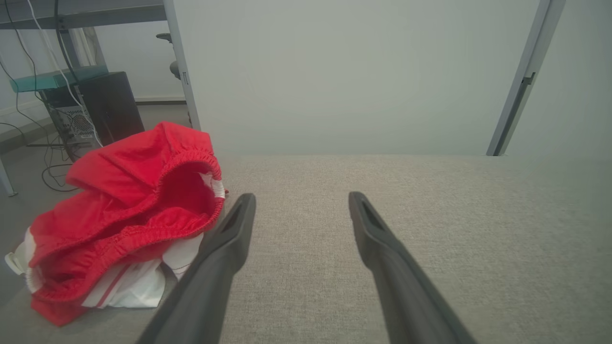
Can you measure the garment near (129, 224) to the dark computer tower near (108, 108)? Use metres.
1.206 metres
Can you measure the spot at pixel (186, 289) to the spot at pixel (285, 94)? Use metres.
0.692 metres
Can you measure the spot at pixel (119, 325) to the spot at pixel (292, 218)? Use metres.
0.195 metres
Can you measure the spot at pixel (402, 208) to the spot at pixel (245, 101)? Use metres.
0.575 metres
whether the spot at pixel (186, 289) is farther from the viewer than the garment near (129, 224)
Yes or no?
no
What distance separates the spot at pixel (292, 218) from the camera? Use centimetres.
29.8 centimetres
